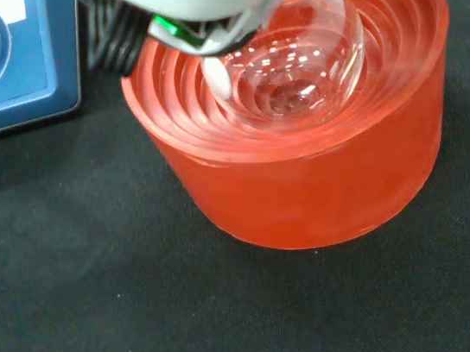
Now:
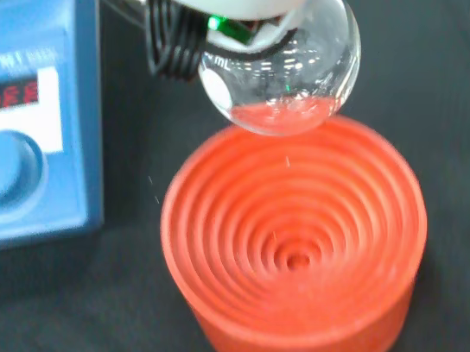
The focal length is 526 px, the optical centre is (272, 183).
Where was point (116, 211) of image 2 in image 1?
[98, 94]
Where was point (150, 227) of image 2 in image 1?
hidden
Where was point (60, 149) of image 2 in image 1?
[24, 18]
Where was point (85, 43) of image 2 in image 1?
out of view
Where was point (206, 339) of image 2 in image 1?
[198, 209]
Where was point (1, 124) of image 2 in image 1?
out of view
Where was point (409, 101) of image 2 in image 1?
out of view
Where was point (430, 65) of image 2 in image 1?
out of view
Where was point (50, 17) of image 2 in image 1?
out of view
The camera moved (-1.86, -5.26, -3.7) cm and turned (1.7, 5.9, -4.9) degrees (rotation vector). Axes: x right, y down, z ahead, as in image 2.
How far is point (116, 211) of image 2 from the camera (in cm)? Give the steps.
In image 1: (98, 94)
Lens distortion: small
Corrected for the turn = (98, 94) rotated by (-1.7, -5.9, 4.9) degrees = (45, 89)
Parallax in y = 89 − 211 = -122 px
Pixels from centre = 89 − 183 = -94 px
Depth = (focal length × move down − pixels from centre × move ahead) ÷ parallax = (526 × (-5.26) − (-94) × (-3.7)) ÷ (-122) = (-2766.76 − 347.8) ÷ (-122) = -3114.56 ÷ (-122) = 25.5 cm
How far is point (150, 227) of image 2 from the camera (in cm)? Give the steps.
In image 1: hidden, so can't triangulate
Depth ≈ 25.0 cm
